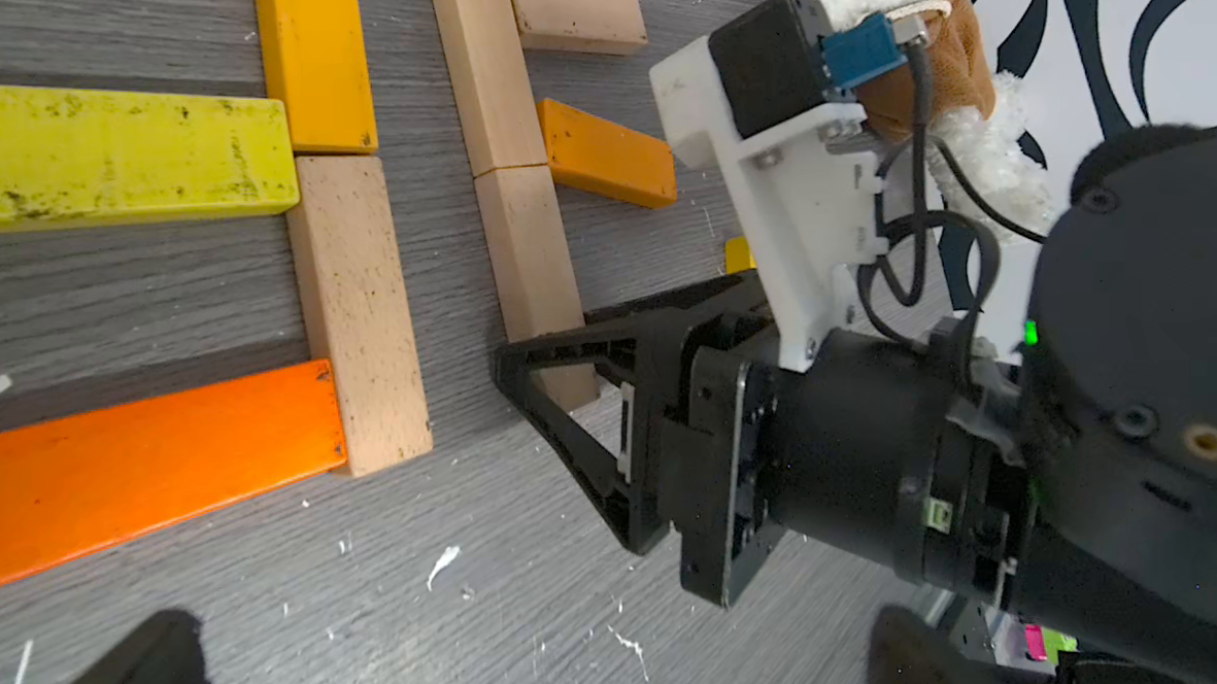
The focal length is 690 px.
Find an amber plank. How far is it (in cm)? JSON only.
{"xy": [311, 0], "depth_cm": 21.6}
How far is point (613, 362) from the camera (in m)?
0.21
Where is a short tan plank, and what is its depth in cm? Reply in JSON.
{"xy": [574, 5], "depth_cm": 31.0}
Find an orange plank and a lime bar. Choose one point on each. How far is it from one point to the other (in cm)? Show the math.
Orange plank: at (136, 474), depth ~ 16.0 cm
Lime bar: at (82, 155), depth ~ 16.5 cm
Offset across the image ~ 7.2 cm
Depth offset = 16.5 - 16.0 = 0.5 cm
Distance = sqrt(offset across the image**2 + depth offset**2) = sqrt(7.2**2 + 0.5**2) = 7.2 cm
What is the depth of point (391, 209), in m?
0.24
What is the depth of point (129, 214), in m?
0.17
